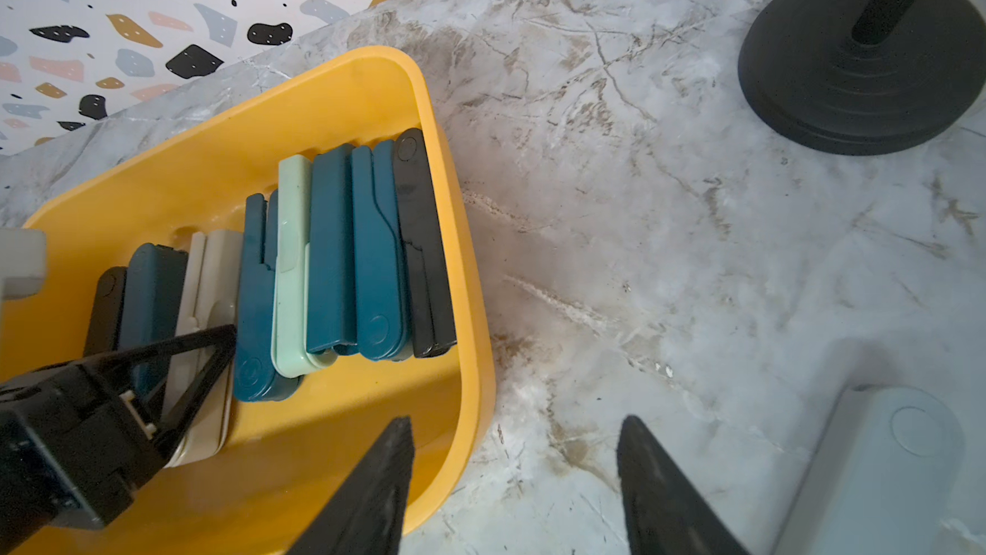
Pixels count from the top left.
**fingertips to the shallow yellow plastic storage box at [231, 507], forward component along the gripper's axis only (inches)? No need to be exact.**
3in ahead.

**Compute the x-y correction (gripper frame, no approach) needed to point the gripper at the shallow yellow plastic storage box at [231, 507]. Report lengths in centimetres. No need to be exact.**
Go 18cm to the left and 17cm down.

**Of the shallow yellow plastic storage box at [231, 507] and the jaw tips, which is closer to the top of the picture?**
The jaw tips are nearer the top of the picture than the shallow yellow plastic storage box at [231, 507].

